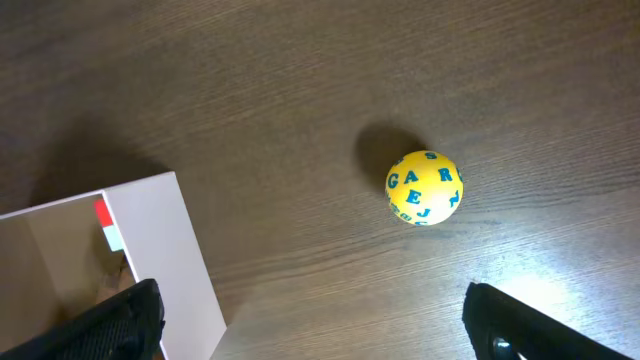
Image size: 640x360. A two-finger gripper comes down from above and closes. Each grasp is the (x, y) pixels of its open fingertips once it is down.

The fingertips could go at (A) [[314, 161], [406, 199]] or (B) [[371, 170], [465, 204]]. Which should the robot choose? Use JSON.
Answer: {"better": "B", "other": "finger_hits_object"}

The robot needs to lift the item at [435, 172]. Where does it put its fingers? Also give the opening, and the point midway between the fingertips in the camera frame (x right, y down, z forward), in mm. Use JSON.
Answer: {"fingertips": [[391, 224], [450, 146]], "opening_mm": 86, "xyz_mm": [92, 7, 290]}

